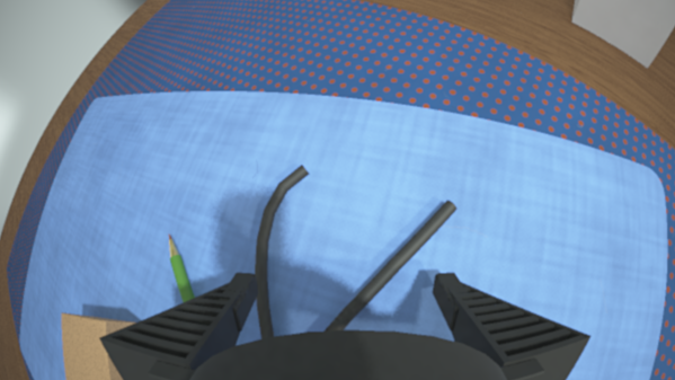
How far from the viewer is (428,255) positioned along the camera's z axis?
0.13 m

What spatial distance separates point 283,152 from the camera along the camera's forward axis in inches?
6.80

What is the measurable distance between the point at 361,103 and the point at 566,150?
0.13 meters

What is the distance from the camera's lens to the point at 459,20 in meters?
1.19

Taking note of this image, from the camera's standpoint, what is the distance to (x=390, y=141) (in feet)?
0.52

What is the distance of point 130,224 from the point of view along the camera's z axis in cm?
18.8

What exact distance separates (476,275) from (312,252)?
0.270ft

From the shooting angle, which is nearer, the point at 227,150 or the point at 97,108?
the point at 227,150

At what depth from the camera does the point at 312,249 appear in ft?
0.48

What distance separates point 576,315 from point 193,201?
236 millimetres

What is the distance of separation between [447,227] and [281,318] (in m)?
0.10

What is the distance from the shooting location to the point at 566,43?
3.283ft

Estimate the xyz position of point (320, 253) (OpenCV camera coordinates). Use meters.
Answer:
(-0.009, 0.032, 0.144)

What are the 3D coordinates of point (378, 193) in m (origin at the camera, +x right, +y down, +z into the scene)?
(0.021, 0.002, 0.148)

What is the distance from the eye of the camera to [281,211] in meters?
0.16

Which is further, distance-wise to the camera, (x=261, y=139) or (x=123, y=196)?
(x=123, y=196)

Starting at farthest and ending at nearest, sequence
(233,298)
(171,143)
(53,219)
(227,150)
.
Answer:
1. (53,219)
2. (171,143)
3. (227,150)
4. (233,298)

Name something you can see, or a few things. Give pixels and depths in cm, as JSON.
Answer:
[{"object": "box", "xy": [91, 359], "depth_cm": 11.5}]
